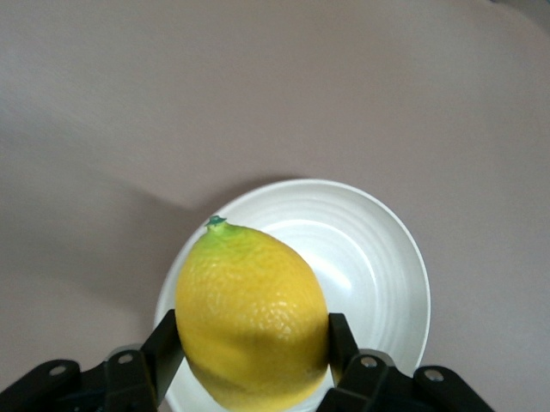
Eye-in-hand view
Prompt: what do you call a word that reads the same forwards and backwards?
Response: it's called a palindrome.

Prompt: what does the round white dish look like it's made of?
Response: it looks like it's made of glazed ceramic.

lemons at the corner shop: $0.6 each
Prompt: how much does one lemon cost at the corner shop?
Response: $0.6 each

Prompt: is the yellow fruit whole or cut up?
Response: it's whole

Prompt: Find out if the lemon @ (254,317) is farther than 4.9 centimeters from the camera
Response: Yep.

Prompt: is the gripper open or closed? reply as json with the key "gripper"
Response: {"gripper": "open"}

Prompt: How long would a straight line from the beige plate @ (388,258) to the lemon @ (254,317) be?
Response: I get 19 centimeters.

